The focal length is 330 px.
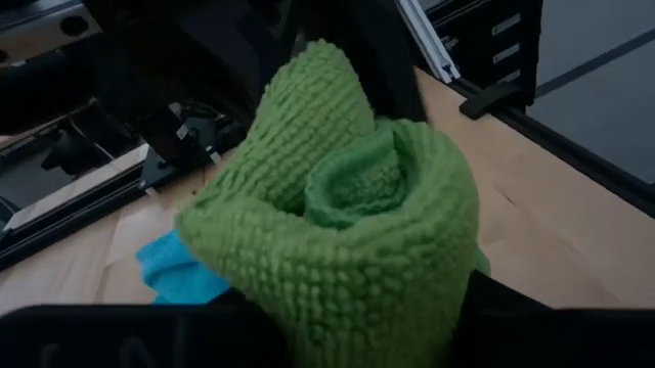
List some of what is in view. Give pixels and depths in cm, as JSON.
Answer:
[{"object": "green towel", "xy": [338, 214], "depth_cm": 6.9}]

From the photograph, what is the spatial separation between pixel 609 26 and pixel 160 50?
1714 mm

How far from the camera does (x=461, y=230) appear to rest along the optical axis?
6.3 cm

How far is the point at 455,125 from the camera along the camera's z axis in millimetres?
341

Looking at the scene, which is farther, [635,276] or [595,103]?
[595,103]

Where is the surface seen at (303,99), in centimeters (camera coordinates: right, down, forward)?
(-0.6, -2.0, 7.6)

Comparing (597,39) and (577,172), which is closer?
(577,172)

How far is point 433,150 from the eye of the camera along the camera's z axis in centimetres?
7.2

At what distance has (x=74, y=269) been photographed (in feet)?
1.342

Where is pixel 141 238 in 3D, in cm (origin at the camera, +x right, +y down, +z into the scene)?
(-23.0, 6.3, 40.2)

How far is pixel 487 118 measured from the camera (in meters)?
0.331

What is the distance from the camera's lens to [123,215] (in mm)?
458

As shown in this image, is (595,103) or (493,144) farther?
(595,103)

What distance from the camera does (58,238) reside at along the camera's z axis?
47.0 centimetres

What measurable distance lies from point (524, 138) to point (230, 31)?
11.30 inches

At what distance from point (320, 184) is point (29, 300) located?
1.667 ft

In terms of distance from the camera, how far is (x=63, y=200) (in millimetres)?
515

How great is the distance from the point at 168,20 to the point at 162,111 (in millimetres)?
395
